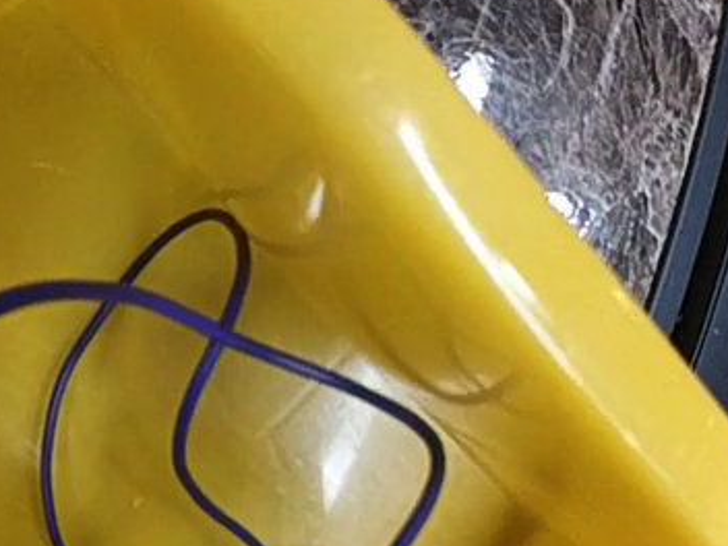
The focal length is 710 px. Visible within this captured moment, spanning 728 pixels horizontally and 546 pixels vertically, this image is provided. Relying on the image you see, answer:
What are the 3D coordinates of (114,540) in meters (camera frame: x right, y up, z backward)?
(-0.043, -0.047, -0.114)

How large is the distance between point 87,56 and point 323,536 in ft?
0.310

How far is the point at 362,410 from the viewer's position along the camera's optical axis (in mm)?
125

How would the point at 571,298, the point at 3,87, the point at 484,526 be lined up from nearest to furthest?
1. the point at 571,298
2. the point at 3,87
3. the point at 484,526

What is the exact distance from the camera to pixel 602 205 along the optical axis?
0.459 ft

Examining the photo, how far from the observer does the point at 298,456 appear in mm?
122

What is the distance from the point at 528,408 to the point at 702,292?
0.105m

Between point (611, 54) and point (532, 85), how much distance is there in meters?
0.022

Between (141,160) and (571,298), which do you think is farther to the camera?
(141,160)

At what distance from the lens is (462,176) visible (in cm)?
4.8

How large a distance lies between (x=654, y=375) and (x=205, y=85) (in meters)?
0.046

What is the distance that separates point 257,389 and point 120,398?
0.023 metres

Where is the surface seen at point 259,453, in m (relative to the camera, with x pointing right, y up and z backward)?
(-0.018, -0.032, -0.120)

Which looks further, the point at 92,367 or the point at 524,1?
the point at 524,1

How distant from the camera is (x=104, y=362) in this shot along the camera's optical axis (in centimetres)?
11.2

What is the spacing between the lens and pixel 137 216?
4.44 inches

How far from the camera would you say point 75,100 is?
0.109m

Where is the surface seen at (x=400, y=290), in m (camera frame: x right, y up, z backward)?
(0.003, -0.002, -0.064)

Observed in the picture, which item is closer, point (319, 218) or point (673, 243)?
point (319, 218)

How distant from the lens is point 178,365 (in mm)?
116

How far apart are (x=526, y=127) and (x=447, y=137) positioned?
3.65 inches

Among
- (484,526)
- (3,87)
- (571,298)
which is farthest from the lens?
(484,526)

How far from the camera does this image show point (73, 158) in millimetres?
110
